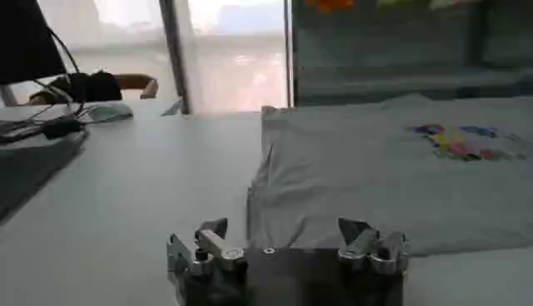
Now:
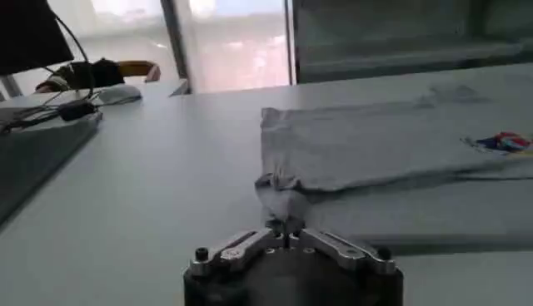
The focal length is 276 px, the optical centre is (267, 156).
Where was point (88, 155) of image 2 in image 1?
[65, 181]
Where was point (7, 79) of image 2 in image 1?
[3, 88]
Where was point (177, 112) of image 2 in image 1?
[167, 134]
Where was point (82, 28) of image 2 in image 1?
[85, 38]
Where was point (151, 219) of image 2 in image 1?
[120, 268]
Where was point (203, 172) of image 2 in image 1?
[186, 209]
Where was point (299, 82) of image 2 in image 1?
[297, 104]
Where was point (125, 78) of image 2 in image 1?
[122, 91]
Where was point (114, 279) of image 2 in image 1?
out of view
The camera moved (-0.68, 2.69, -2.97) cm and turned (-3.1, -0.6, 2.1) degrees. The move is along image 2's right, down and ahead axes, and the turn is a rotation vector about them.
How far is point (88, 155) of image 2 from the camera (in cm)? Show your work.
In image 1: (65, 181)
Lens distortion: small
Without the rotation = (65, 181) rotated by (3.1, 0.6, -2.1) degrees = (71, 173)
Shift in y = 173 - 155 = 18 px
Pixels from centre = 173 - 156 = 17 px
Depth = (focal length × move down - pixels from centre × move ahead) / shift = (276 × 2.69 - 17 × (-2.97)) / 18 = (742.44 - (-50.49)) / 18 = 792.93 / 18 = 44.1 cm
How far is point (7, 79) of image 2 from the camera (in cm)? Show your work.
In image 1: (3, 88)
Lens distortion: small
Without the rotation = (3, 88) rotated by (3.1, 0.6, -2.1) degrees = (2, 82)
Shift in x = 2 - 7 = -5 px, too small to triangulate
Estimated depth ≈ 186.2 cm
